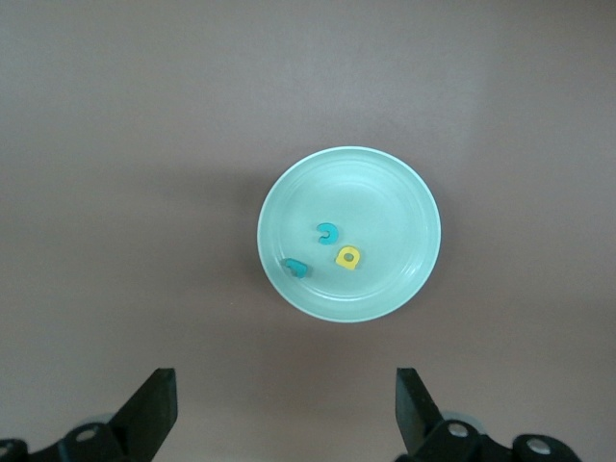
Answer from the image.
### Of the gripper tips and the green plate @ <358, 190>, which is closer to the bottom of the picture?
The gripper tips.

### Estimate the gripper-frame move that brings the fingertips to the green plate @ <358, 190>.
6.2 centimetres to the right; 9.0 centimetres up; 25.3 centimetres forward.

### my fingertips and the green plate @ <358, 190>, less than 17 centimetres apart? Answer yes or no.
No.

